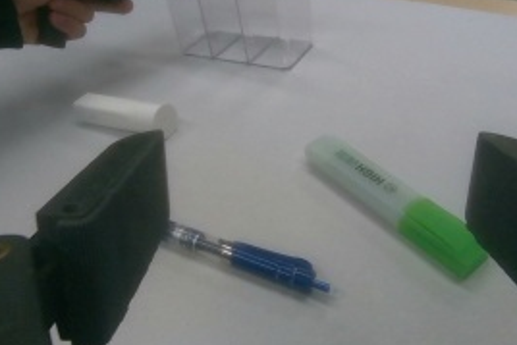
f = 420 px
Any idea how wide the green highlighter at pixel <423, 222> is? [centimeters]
2.1 cm
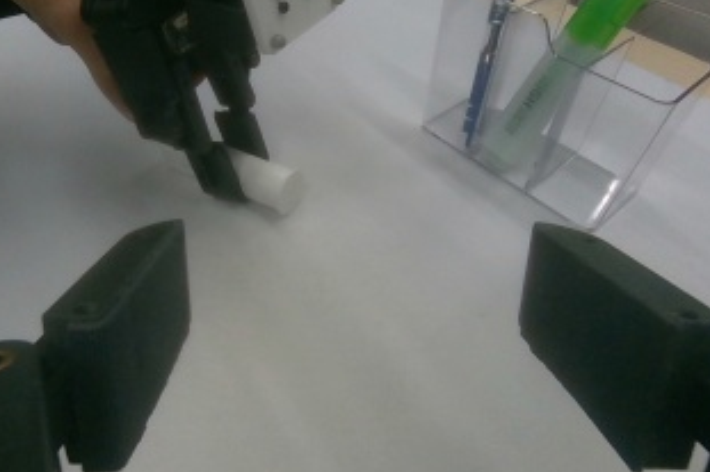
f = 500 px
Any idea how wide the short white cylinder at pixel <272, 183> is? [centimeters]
2.1 cm
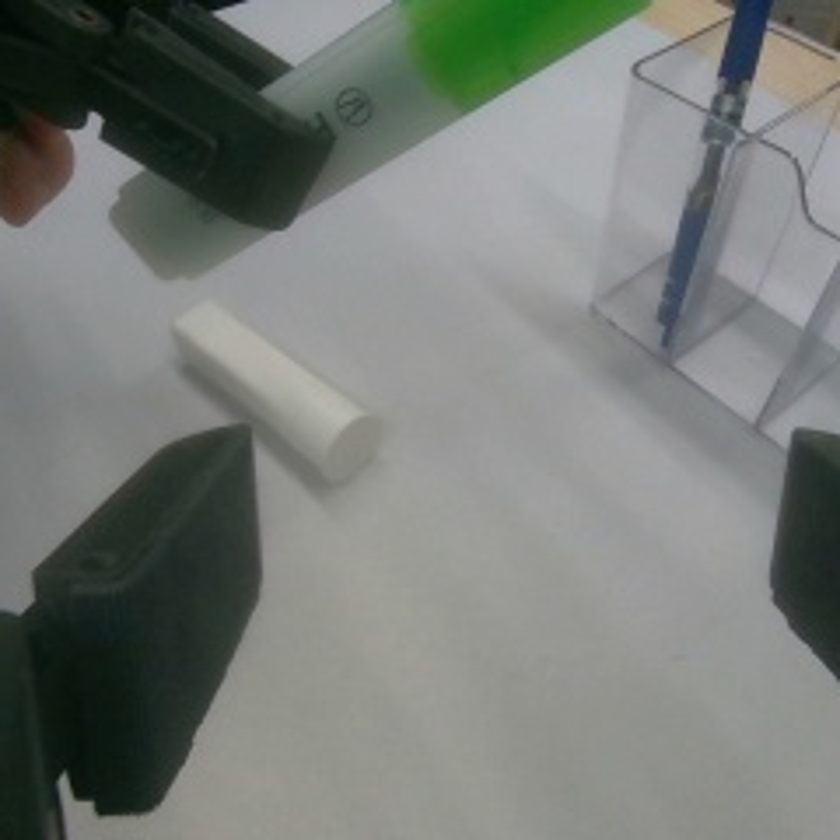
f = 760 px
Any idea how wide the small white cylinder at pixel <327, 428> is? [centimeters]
2.1 cm
